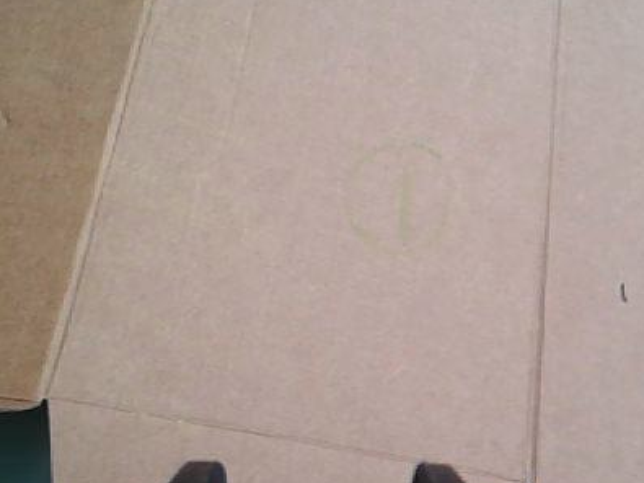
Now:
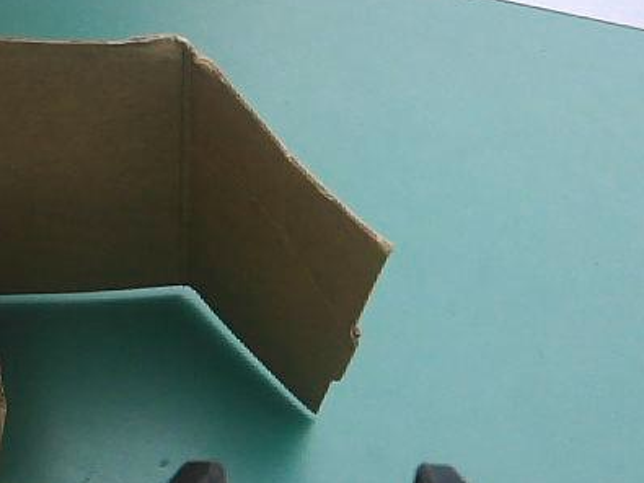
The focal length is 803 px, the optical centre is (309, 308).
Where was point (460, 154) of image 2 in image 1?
out of view
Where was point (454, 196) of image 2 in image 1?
out of view
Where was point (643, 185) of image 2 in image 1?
out of view
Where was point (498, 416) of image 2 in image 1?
out of view
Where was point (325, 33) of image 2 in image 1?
out of view
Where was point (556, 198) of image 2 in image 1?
out of view
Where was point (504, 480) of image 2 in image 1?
out of view
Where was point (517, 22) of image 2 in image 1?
out of view
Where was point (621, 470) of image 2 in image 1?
out of view
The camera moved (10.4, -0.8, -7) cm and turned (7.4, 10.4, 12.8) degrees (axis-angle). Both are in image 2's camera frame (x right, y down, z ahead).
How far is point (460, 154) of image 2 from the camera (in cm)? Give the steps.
In image 1: out of view, so can't triangulate
Depth ≈ 51.5 cm
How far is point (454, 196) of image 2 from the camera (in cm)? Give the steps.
In image 1: out of view, so can't triangulate
Depth ≈ 49.8 cm
